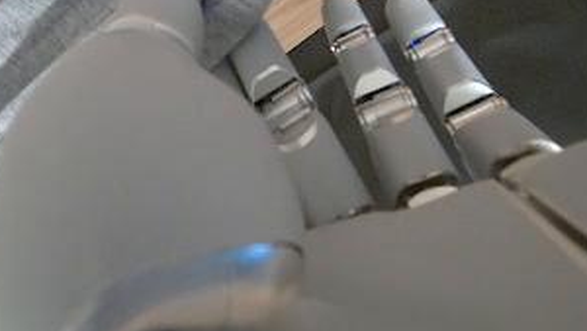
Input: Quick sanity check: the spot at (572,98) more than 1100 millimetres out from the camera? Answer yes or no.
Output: No
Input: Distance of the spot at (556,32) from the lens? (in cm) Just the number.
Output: 47.0
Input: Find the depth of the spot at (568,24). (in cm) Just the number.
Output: 46.8
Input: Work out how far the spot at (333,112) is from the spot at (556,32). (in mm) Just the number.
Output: 230
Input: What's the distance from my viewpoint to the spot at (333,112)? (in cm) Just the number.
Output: 52.3
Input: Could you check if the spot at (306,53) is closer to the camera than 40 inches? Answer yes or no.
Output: Yes
